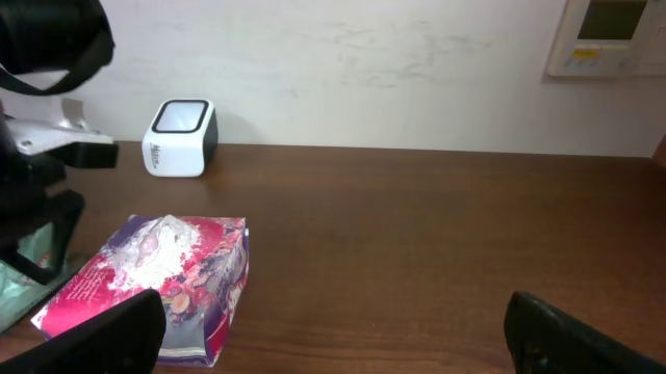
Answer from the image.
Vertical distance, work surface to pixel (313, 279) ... 0.0 cm.
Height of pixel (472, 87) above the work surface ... 11.9 cm.
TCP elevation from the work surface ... 17.1 cm.
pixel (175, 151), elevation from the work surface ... 4.4 cm.
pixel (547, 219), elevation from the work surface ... 0.0 cm.
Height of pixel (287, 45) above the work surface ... 17.6 cm.
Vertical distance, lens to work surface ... 24.8 cm.
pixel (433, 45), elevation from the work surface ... 18.3 cm.
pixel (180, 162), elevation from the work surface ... 2.7 cm.
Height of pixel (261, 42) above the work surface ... 18.0 cm.
